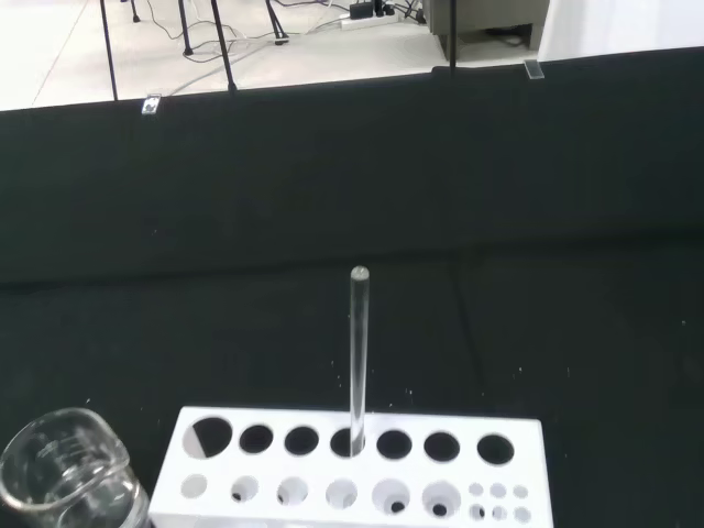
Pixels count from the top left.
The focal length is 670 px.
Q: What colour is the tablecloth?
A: Black
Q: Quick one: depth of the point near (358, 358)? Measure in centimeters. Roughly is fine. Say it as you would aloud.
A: thirty-three centimetres
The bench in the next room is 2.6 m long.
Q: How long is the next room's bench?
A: 2.6 m
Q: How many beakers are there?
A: There is one beaker.
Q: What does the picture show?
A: A white rack with round holes holds an upright clear rod on a black-covered table, with a glass beaker to its left.
